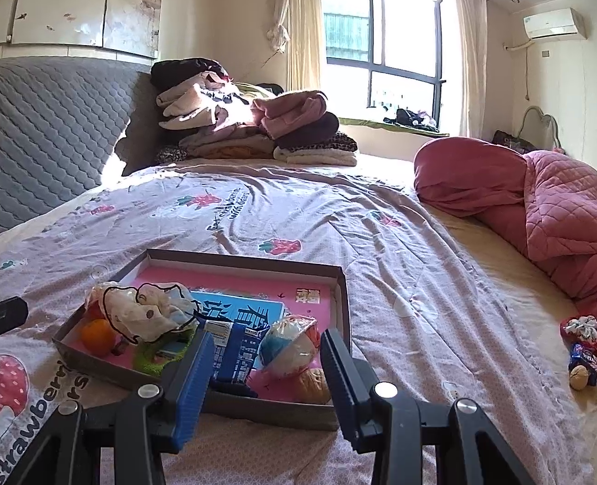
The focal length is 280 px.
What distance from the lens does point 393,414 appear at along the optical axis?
0.210 feet

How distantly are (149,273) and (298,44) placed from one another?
263.1 cm

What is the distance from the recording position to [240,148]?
1.28 metres

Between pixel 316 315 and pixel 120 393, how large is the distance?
23.4 centimetres

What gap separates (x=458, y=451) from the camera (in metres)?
0.05

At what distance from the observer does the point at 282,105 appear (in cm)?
118.9

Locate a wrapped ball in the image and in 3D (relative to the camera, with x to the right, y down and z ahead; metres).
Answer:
(291, 347), at (-0.005, 0.084, 0.218)

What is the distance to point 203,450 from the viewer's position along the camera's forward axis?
0.528 feet

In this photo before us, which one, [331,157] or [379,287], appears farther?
[331,157]

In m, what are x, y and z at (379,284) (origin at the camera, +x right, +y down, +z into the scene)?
(0.120, 0.060, 0.403)

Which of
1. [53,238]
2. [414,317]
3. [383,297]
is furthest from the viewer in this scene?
[53,238]

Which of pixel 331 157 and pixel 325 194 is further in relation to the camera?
pixel 331 157

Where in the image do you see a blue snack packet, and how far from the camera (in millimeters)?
(238, 347), 205 millimeters

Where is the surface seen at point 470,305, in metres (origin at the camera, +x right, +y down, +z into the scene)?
(0.251, 0.084, 0.346)

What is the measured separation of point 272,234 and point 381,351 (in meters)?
0.32

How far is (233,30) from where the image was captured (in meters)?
2.22

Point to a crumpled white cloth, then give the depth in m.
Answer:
(148, 305), 0.235 m

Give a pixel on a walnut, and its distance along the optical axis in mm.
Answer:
[314,383], 204 mm

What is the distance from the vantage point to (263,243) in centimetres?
50.4

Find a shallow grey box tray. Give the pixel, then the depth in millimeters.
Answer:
(245, 261), 397 millimeters

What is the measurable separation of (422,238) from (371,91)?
3.19 m

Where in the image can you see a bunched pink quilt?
[558,213]

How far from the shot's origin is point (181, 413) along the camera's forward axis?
0.07m
